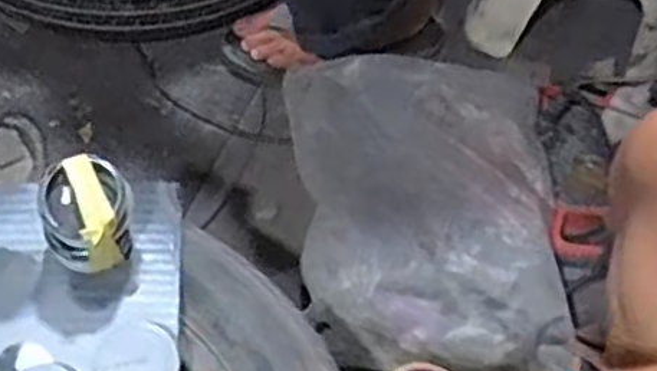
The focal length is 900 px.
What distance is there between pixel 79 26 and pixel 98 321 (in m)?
0.441

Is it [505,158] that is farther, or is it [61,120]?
[61,120]

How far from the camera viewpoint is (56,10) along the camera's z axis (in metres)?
0.963

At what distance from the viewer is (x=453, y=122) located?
84.3 cm

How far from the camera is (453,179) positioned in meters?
0.827

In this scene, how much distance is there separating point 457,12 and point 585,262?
1.465 ft

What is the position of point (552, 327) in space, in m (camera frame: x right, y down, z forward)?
(0.196, 0.124, 0.812)

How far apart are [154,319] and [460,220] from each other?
0.305 meters

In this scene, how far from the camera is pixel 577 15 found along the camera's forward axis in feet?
3.731

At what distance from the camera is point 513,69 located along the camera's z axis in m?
1.066

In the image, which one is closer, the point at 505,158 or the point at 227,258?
the point at 227,258

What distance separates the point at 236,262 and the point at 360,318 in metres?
0.155

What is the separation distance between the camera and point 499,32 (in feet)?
3.411

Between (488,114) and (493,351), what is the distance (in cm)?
21.5

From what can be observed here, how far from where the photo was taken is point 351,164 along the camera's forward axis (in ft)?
2.749

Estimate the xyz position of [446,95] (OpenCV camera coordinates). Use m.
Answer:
(0.109, -0.084, 0.845)

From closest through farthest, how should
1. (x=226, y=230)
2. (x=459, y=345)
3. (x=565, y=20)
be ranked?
(x=459, y=345) < (x=226, y=230) < (x=565, y=20)

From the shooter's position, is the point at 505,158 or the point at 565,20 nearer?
the point at 505,158

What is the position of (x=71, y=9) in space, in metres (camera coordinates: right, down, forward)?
(-0.282, -0.193, 0.959)

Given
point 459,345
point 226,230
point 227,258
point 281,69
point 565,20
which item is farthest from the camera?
point 565,20

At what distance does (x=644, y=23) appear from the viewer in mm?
1007

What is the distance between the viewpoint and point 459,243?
2.673 feet

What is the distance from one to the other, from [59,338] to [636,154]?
1.351 ft
